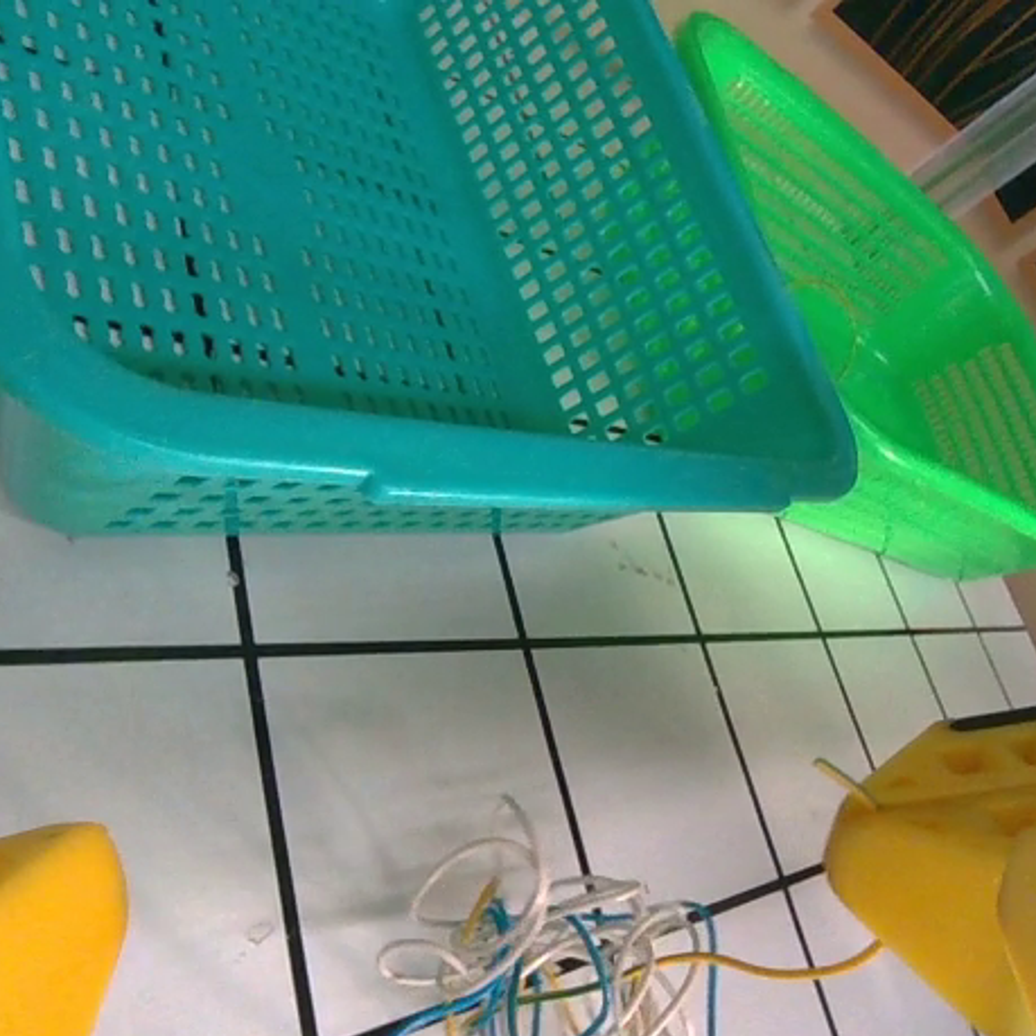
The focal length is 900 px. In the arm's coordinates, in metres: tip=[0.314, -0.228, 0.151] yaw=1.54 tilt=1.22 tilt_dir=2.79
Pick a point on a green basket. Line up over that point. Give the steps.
Green basket: at (973, 490)
Spot straight below the gripper: (97, 1025)
Error right in the image ≈ 0.264 m
Error up in the image ≈ 0.219 m
Image right, in the arm's axes = (cos(yaw), sin(yaw)) = (cos(1.54), sin(1.54)) = (0.031, 1.000)
Image up, in the arm's axes = (-sin(yaw), cos(yaw)) = (-1.000, 0.031)
Move = error right × image right + error up × image up = 0.264 × (0.031, 1.000) + 0.219 × (-1.000, 0.031) = (-0.211, 0.271) m
Target = tip + move = (0.314, -0.228) + (-0.211, 0.271) = (0.103, 0.043) m
Length of the move = √((-0.211)² + 0.271²) = 0.343 m
Lined up before moving (within 0.02 m)? 0.343 ≥ 0.02, so no
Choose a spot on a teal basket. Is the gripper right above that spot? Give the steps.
Teal basket: at (283, 265)
Spot straight below the gripper: (97, 1025)
Error right in the image ≈ -0.011 m, after correcting for the viewing angle (in raw pixels, the point is right of the landing spot)
Error up in the image ≈ 0.230 m
Image right, in the arm's axes = (cos(yaw), sin(yaw)) = (cos(1.54), sin(1.54)) = (0.031, 1.000)
Image up, in the arm's axes = (-sin(yaw), cos(yaw)) = (-1.000, 0.031)
Move = error right × image right + error up × image up = -0.011 × (0.031, 1.000) + 0.230 × (-1.000, 0.031) = (-0.230, -0.004) m
Target = tip + move = (0.314, -0.228) + (-0.230, -0.004) = (0.084, -0.232) m
Length of the move = √((-0.230)² + (-0.004)²) = 0.230 m
Lined up (within 0.02 m)? 0.230 ≥ 0.02, so no
